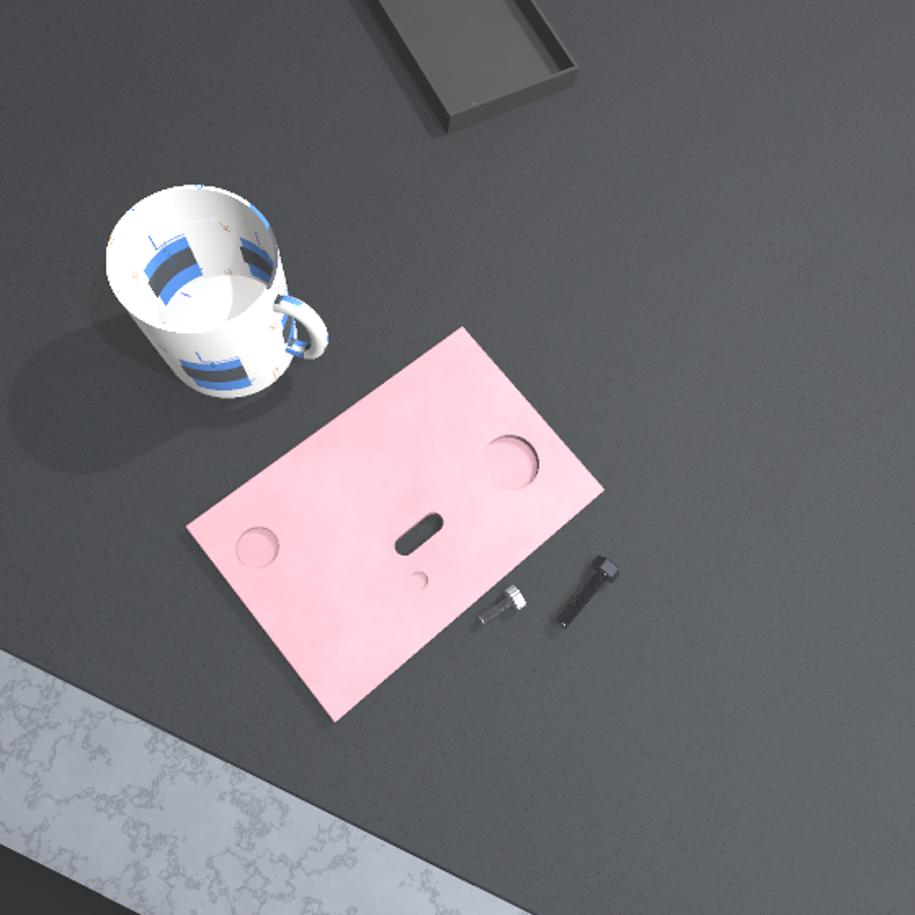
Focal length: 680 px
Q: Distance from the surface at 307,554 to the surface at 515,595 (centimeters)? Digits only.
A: 12.7
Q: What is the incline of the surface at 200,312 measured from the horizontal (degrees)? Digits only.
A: 0
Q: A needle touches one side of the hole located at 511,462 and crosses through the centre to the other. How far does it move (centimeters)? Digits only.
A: 3.7
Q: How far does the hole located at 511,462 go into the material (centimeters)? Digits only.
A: 0.7
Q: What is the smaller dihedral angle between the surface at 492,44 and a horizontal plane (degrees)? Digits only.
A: 0
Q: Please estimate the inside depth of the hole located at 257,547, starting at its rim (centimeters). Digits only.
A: 0.5
